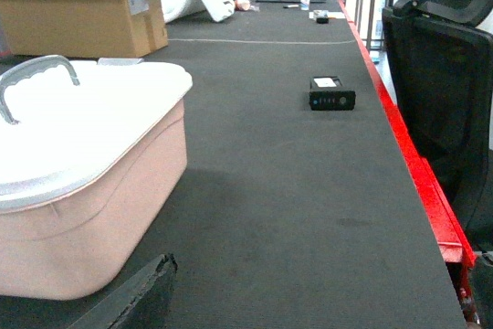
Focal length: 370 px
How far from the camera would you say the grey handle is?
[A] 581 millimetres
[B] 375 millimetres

[B]

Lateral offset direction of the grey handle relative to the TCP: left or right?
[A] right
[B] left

[B]

